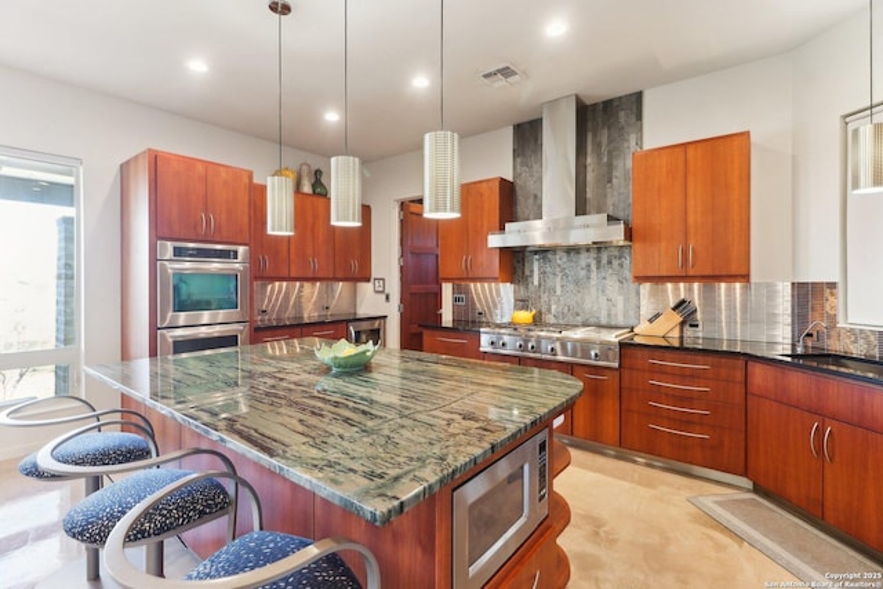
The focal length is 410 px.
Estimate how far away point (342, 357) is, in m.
2.03
